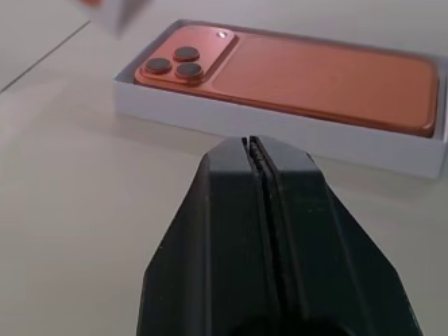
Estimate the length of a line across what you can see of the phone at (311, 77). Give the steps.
True size ≈ 15.6 cm
Edge pixels: (154, 50), (438, 99)
Size in pixels = √((438 − 154)² + (99 − 50)²) = 288 px
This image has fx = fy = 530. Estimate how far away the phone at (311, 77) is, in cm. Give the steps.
Distance = focal length × true size / size in pixels = 530 × 15.6 / 288 = 28.7 cm
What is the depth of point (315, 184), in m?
0.075
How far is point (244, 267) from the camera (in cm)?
6.3
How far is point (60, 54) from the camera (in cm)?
37.7
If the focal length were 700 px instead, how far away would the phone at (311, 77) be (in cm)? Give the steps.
Distance = focal length × true size / size in pixels = 700 × 15.6 / 288 = 37.9 cm
